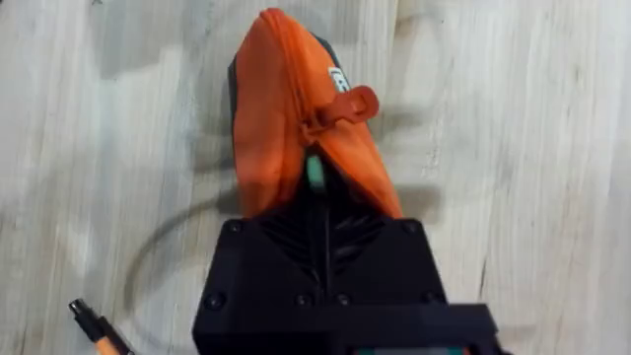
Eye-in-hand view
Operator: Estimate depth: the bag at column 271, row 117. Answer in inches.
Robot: Close to 7.7 in.
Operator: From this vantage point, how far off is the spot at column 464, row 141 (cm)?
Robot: About 27.7 cm from the camera.
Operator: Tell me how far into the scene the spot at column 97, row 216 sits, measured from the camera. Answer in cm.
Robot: Looks like 26.3 cm.
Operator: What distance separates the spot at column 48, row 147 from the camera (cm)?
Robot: Its depth is about 26.1 cm.
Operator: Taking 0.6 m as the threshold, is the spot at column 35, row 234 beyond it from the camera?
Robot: no
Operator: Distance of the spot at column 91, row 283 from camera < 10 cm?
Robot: no
